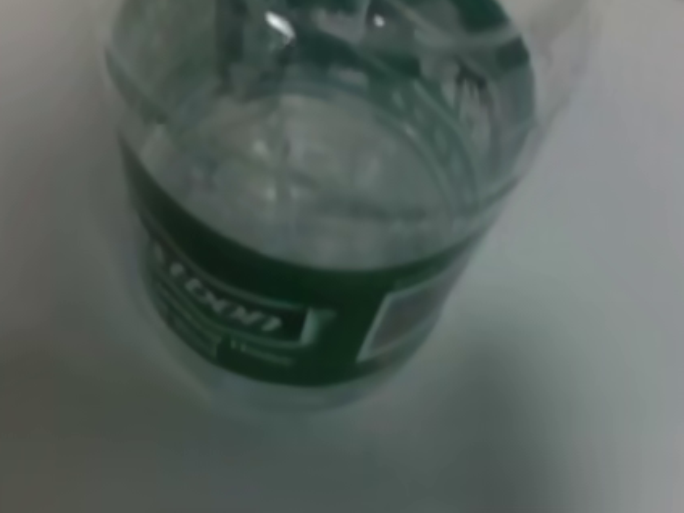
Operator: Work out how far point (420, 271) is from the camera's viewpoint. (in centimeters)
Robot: 13.1 centimeters.
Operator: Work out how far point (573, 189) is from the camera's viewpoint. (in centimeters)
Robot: 22.6 centimeters.
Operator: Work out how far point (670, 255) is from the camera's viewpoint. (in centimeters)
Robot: 22.3 centimeters.
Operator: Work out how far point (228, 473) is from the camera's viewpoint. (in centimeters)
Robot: 18.3 centimeters.
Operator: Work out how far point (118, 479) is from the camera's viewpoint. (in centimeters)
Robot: 17.9 centimeters.
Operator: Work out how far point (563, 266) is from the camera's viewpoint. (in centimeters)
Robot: 21.6 centimeters.
